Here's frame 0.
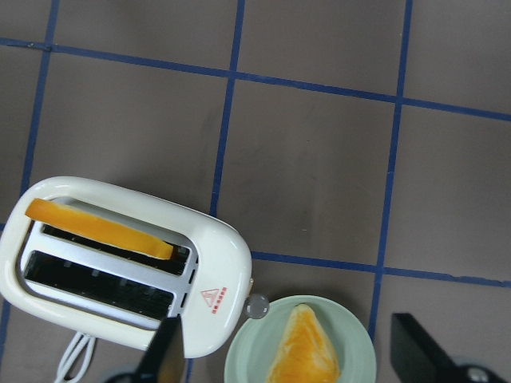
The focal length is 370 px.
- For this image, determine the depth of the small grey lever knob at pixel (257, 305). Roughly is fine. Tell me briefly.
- Somewhere near 353 millimeters.
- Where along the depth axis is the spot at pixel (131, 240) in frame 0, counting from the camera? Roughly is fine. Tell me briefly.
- Close to 261 millimeters.
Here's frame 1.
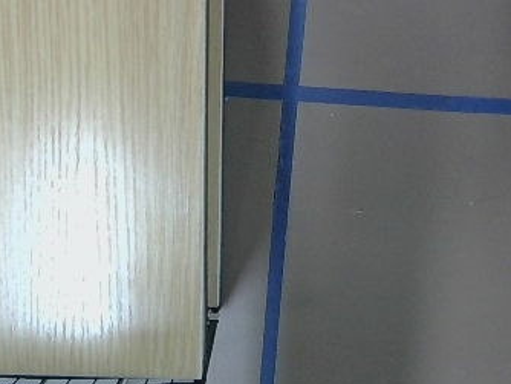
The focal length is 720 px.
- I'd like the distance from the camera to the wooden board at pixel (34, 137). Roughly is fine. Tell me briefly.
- 405 millimeters.
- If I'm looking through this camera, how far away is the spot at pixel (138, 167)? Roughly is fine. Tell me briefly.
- Maybe 412 millimeters.
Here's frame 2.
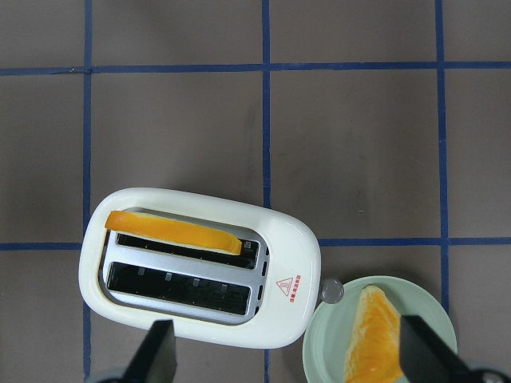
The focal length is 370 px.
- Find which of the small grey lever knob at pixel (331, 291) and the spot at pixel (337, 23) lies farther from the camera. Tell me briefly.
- The spot at pixel (337, 23) sits farther back.
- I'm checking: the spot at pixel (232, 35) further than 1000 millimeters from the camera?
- no
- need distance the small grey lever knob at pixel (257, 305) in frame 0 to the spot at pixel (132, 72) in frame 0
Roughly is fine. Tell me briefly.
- roughly 340 millimeters
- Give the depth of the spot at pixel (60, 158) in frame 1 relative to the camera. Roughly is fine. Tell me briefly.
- Somewhere near 407 millimeters.
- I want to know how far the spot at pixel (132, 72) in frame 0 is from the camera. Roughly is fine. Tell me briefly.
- I'd say 489 millimeters.
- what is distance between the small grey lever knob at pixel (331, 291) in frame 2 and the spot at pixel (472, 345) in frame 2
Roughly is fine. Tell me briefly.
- Somewhere around 283 millimeters.
